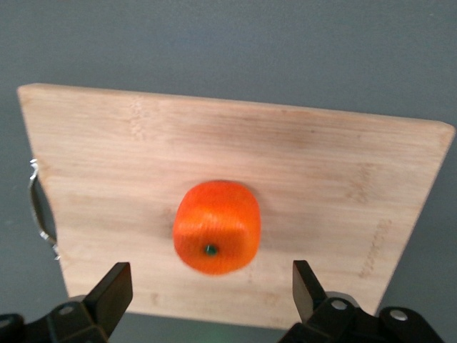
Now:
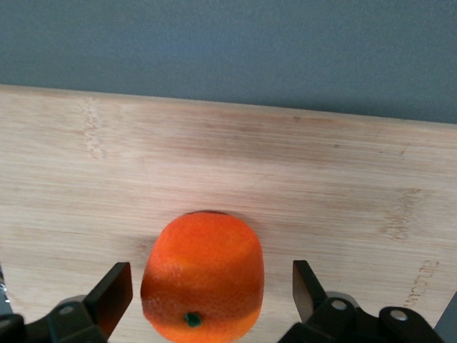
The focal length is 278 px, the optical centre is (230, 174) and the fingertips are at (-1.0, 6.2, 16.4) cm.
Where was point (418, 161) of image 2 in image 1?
[370, 142]
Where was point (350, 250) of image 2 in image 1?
[325, 211]
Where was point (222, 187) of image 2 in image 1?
[230, 162]
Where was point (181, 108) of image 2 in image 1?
[201, 103]
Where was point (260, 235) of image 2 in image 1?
[258, 199]
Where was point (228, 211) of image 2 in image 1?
[235, 180]
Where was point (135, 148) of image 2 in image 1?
[167, 132]
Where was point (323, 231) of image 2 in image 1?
[305, 196]
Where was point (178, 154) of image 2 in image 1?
[199, 137]
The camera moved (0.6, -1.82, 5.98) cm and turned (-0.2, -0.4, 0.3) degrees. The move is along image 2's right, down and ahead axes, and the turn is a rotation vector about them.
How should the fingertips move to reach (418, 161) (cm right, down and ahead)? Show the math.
Same point in image 1: (370, 142)
Lens distortion: small
Corrected for the turn = (370, 142) rotated by (0.2, 0.4, -0.3) degrees = (372, 140)
Shift in x = 372 − 418 = -46 px
Pixels from centre = 372 − 230 = 142 px
Depth = (focal length × move right − pixels from centre × move ahead) / shift = (278 × 0.6 − 142 × 5.98) / (-46) = (166.8 − 849.16) / (-46) = -682.36 / (-46) = 14.8 cm
Right of the camera = (x − centre x) × depth / focal length = (418 − 230) × 14.8 / 278 = 10.0 cm
Down from the camera = (y − centre y) × depth / focal length = (161 − 174) × 14.8 / 278 = -0.7 cm
From the fingertips = (right, down, depth) − fingertips = (10.0, -0.7, 14.8) − (-1.0, 6.2, 16.4) = (11.0, -6.9, -1.6) cm
Would the fingertips close on that exact spot? no
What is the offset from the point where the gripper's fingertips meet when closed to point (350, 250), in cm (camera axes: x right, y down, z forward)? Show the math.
Same point in image 1: (325, 211)
Lens distortion: small
Corrected for the turn = (325, 211) rotated by (0.2, 0.4, -0.3) degrees = (327, 210)
Shift in y = 210 − 250 = -40 px
Pixels from centre = 210 − 174 = 36 px
Depth = (focal length × move down − pixels from centre × move ahead) / shift = (278 × (-1.82) − 36 × 5.98) / (-40) = (-505.96 − 215.28) / (-40) = -721.24 / (-40) = 18.0 cm
Right of the camera = (x − centre x) × depth / focal length = (350 − 230) × 18.0 / 278 = 7.8 cm
Down from the camera = (y − centre y) × depth / focal length = (250 − 174) × 18.0 / 278 = 4.9 cm
From the fingertips = (right, down, depth) − fingertips = (7.8, 4.9, 18.0) − (-1.0, 6.2, 16.4) = (8.8, -1.3, 1.6) cm
Would the fingertips close on that exact spot? no
